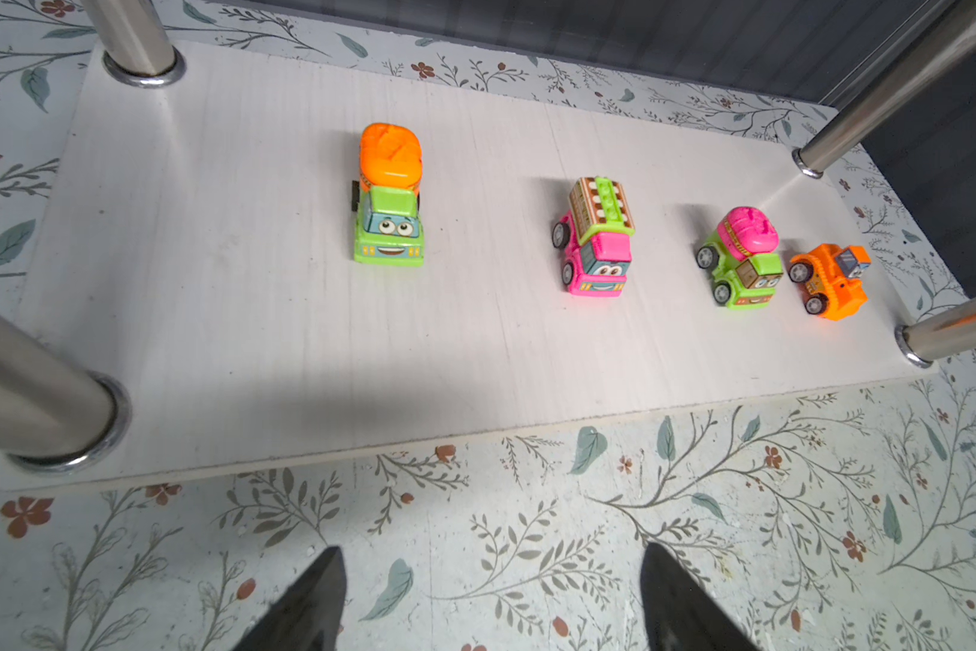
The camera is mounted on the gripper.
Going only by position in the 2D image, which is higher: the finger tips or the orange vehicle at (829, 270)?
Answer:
The orange vehicle at (829, 270)
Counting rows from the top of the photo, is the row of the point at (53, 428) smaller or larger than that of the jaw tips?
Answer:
Smaller
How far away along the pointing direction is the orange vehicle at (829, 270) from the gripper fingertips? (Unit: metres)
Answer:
Approx. 0.180 metres
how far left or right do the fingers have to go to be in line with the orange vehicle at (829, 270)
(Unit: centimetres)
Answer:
21.4 centimetres right
